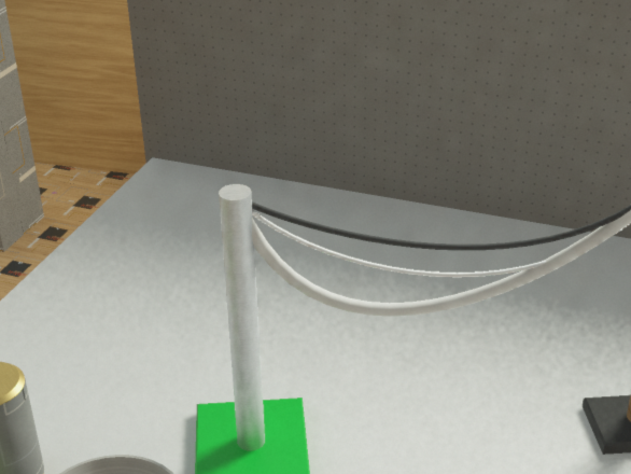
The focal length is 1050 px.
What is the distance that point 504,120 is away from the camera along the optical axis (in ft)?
4.422

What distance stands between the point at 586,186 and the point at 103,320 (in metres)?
0.629

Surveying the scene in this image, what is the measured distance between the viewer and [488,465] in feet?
3.353

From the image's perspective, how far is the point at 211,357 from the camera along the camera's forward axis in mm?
1172

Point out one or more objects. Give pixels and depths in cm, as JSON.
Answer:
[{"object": "can", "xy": [0, 430], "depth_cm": 94.4}]

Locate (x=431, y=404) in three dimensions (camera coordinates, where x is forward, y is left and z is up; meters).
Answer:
(1.100, -0.121, -0.176)

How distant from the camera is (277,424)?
41.50 inches

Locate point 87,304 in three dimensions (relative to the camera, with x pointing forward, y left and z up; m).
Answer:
(1.262, 0.274, -0.081)

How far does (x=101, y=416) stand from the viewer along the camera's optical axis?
109.1cm

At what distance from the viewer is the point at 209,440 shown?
1037mm

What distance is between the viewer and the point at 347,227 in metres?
1.402

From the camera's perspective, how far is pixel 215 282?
1.297 meters
